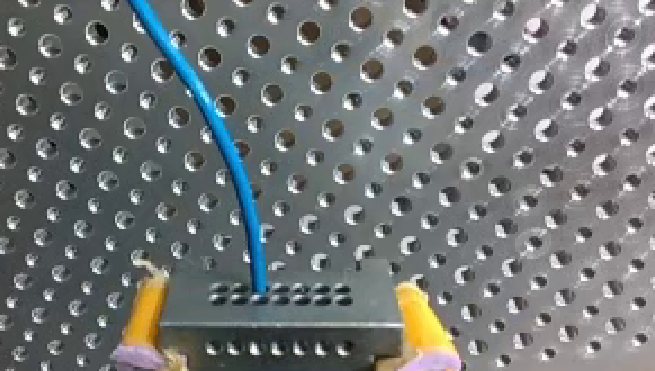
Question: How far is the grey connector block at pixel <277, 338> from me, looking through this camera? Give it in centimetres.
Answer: 11.6 centimetres

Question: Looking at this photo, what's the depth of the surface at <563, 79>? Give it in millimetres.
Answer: 264 millimetres

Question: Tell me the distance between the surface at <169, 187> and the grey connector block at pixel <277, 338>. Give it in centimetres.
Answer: 18.3 centimetres

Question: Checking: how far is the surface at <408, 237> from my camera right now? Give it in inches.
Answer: 11.6 inches

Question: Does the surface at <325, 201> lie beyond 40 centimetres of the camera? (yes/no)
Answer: No

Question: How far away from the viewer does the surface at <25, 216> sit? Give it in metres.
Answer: 0.295 metres

